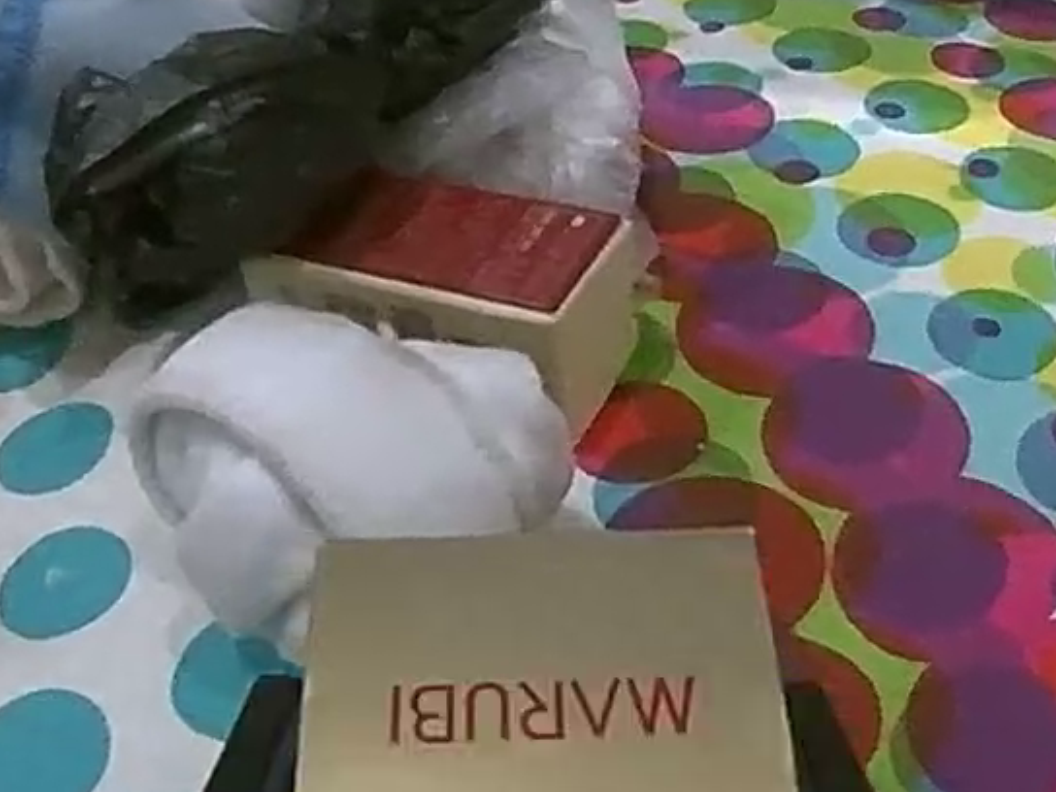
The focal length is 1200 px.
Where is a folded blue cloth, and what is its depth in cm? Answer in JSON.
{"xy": [12, 61], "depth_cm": 19.0}
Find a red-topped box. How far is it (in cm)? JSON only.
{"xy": [482, 251], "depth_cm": 19.1}
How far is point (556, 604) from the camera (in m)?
0.11
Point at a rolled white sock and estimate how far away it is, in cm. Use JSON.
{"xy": [346, 441], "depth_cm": 14.1}
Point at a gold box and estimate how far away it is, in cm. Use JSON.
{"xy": [546, 777], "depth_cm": 9.9}
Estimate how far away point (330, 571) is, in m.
0.11
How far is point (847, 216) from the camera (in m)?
0.24
